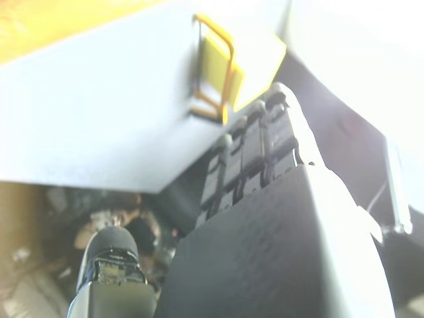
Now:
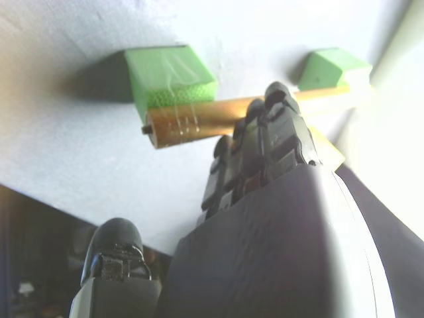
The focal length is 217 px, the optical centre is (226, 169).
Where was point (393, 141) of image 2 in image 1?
[340, 20]
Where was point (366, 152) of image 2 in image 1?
[314, 40]
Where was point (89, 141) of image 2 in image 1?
out of view
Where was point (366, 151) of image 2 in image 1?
[314, 38]
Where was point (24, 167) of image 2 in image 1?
out of view
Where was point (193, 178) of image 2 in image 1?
[120, 108]
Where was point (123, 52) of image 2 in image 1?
out of view
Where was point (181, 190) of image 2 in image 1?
[113, 124]
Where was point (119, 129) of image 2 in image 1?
out of view
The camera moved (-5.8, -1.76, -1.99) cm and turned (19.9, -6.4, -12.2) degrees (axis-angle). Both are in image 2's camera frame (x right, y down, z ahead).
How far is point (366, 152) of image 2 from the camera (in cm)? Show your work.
Same point in image 1: (314, 40)
Lens distortion: small
Corrected for the turn = (314, 40) rotated by (-19.9, 6.4, 12.2) degrees = (348, 144)
Shift in x = 348 - 366 = -18 px
Pixels from centre = 348 - 226 = 122 px
Depth = (focal length * move right - pixels from centre * move ahead) / shift = (217 * (-5.8) - 122 * (-1.99)) / (-18) = (-1258.6 - (-242.78)) / (-18) = -1015.82 / (-18) = 56.4 cm
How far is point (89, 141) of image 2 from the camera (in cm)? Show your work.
Same point in image 1: out of view, so can't triangulate
Depth by eye ~ 24.1 cm
